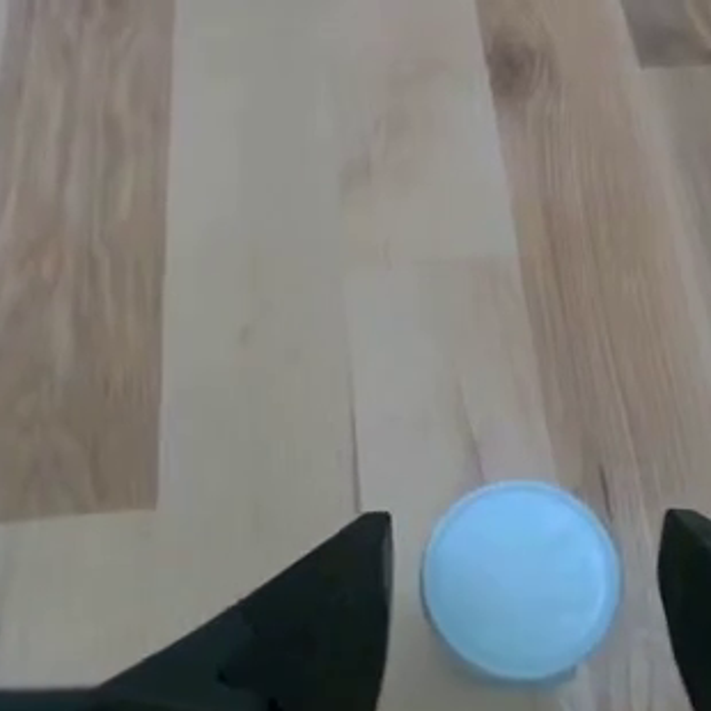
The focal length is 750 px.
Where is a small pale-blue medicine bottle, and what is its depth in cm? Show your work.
Location: (519, 581)
Edges: (420, 582), (620, 582)
Span in pixels = 620 - 420 = 200 px
True span ≈ 2.6 cm
Depth = focal length · true span / span in pixels = 750 · 2.6 / 200 = 9.8 cm
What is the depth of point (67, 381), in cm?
17.5
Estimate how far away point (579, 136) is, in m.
0.207
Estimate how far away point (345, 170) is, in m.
0.200
